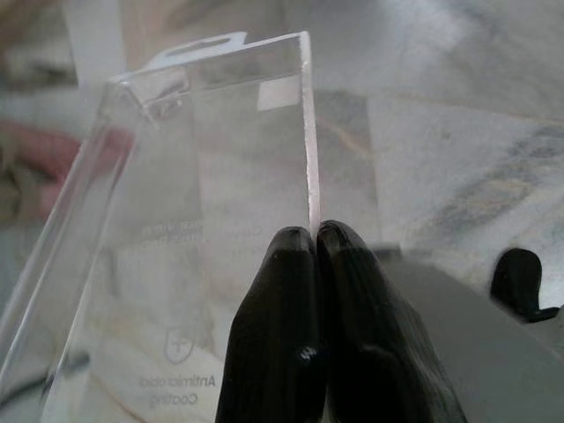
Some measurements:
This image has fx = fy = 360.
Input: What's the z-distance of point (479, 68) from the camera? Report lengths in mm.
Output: ~624 mm.
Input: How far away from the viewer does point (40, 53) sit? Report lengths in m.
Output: ~0.845 m.
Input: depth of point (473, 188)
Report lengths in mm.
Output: ~619 mm.
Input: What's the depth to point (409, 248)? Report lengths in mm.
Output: ~632 mm.
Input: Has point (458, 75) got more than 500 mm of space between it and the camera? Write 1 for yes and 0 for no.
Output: 1
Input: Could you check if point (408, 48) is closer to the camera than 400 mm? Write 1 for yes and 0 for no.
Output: 0
